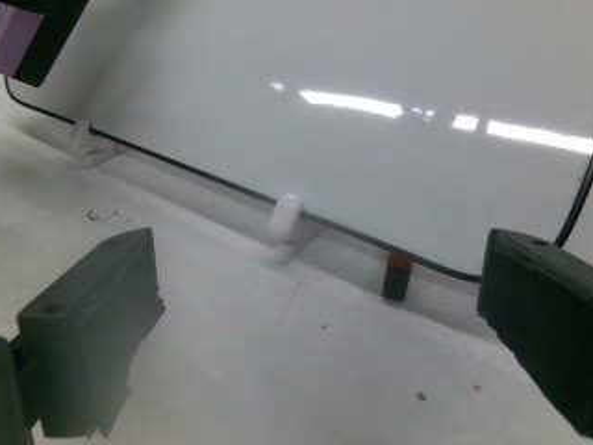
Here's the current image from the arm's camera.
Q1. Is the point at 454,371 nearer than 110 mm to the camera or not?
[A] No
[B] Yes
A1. [A]

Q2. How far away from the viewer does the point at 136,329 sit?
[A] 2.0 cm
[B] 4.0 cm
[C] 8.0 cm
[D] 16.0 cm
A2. [C]

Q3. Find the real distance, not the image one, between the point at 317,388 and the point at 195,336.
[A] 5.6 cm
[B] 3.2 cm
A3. [A]

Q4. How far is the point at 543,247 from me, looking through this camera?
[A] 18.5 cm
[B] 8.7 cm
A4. [B]

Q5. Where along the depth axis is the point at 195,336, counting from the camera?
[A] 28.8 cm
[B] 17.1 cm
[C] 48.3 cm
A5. [B]

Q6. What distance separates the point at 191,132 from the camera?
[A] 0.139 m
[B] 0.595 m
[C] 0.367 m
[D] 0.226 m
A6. [D]

